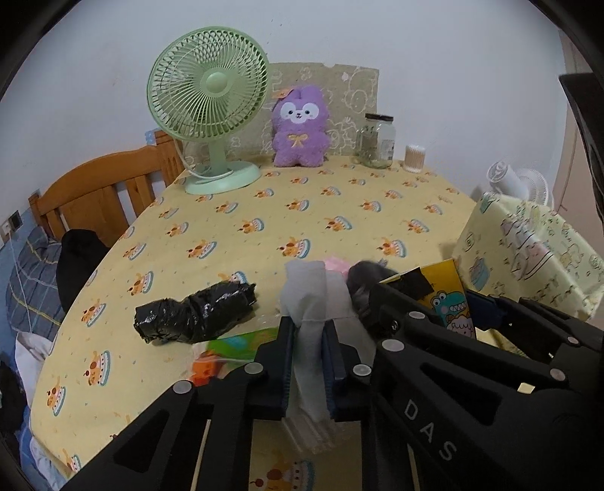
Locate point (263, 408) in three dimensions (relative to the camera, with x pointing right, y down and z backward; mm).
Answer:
(-13, 47, -64)

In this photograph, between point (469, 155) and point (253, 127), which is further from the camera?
point (469, 155)

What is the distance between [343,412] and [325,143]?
21.85 inches

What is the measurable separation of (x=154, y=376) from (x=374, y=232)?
0.293 m

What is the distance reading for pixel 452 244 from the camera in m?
0.276

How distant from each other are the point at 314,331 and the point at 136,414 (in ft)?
0.508

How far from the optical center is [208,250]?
0.886 feet

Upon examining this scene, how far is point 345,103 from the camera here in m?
0.519

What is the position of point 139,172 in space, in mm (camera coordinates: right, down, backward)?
(-512, -284, -546)

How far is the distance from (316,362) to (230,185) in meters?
0.407

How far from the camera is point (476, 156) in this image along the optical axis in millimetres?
599

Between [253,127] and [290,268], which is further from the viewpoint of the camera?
[253,127]

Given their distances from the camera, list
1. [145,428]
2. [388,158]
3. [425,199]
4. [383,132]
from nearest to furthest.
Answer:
[145,428], [425,199], [383,132], [388,158]

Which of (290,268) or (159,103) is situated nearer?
(290,268)

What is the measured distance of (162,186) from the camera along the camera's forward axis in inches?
23.92

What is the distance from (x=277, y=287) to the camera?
22.1 centimetres

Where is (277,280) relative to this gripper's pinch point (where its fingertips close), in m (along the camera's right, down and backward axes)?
(-0.026, -0.019, -0.099)

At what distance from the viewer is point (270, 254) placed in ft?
0.859

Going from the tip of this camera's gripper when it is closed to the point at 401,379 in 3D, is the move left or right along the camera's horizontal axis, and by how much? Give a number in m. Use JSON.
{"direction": "right", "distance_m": 0.027}

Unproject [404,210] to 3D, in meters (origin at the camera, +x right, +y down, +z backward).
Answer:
(0.163, -0.087, -0.348)

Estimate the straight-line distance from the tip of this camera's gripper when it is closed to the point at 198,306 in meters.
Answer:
0.089

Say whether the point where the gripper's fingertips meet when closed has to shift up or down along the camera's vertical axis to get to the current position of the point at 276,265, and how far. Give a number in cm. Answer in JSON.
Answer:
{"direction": "up", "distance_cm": 3.3}

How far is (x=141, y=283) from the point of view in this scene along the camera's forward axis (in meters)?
0.223

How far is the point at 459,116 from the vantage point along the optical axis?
0.513m

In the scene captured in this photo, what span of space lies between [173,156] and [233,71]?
37.7cm

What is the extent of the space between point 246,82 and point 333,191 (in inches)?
9.96

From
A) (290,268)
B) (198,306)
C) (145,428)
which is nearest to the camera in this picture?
(145,428)
